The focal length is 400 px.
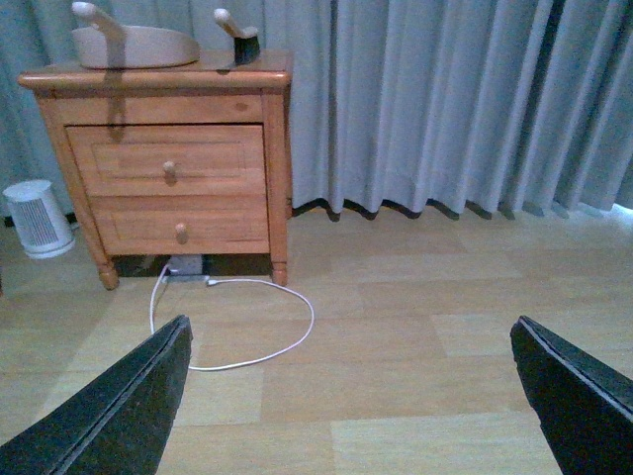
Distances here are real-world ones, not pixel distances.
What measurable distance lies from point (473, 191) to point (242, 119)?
2.699 ft

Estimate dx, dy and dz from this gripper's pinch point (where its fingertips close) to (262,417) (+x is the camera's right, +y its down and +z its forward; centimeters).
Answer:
(-10.1, 28.5, 58.8)

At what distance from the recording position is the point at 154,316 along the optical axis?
0.909 metres

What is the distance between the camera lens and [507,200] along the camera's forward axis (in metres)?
1.252

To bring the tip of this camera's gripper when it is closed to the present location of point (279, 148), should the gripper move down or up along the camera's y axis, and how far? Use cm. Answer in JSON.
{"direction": "up", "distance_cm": 21.3}

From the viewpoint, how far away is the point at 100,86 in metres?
0.720

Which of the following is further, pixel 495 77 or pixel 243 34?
pixel 495 77

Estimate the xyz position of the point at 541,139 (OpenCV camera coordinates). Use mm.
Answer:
(670, -306, 1159)

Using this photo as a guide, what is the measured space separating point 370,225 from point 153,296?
0.676 m

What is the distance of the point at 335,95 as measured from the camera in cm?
104.7

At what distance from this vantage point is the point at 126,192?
2.778ft

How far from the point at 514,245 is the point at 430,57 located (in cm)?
58.2

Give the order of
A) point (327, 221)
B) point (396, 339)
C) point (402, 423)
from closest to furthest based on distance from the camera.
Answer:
1. point (402, 423)
2. point (396, 339)
3. point (327, 221)

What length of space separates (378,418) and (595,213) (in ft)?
3.642

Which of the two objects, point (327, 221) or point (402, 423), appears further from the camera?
point (327, 221)

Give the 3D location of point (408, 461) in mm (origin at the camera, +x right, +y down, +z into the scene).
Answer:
(148, 350, 621)

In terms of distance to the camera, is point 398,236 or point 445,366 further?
point 398,236

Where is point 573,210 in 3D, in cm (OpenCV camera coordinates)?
(84.9, -10.5, 128.8)

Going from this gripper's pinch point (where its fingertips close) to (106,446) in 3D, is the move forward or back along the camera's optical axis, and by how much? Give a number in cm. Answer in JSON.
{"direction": "back", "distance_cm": 3.3}

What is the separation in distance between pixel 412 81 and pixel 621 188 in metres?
0.779

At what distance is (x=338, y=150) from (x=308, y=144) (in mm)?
112

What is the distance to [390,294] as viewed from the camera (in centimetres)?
98.1

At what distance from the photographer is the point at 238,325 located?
0.884 meters

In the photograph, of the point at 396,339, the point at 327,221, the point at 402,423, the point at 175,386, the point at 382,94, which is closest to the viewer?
the point at 175,386

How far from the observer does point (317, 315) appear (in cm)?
91.5

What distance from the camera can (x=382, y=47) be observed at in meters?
1.017

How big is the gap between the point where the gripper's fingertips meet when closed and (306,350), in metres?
0.752
